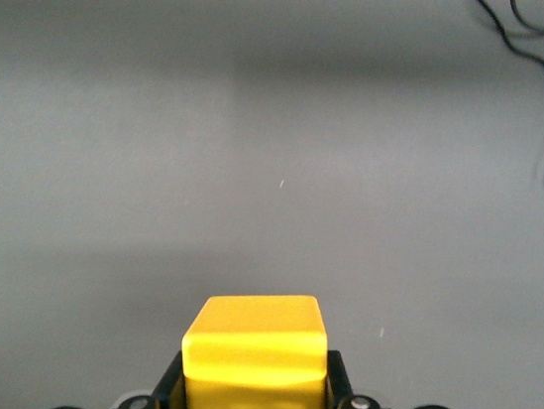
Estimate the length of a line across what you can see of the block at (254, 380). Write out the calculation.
Actual size ~ 4.8 cm
Edges: (184, 380), (326, 380)
Size in the image = 326 - 184 = 142 px
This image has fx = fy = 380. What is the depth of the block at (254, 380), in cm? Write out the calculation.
Depth = focal length * actual size / size in the image = 380 * 4.8 / 142 = 12.8 cm
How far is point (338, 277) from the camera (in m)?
0.493
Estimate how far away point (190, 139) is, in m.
0.467
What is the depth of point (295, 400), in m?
0.128
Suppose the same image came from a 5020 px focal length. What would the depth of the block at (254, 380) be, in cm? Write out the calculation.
Depth = focal length * actual size / size in the image = 5020 * 4.8 / 142 = 169.7 cm
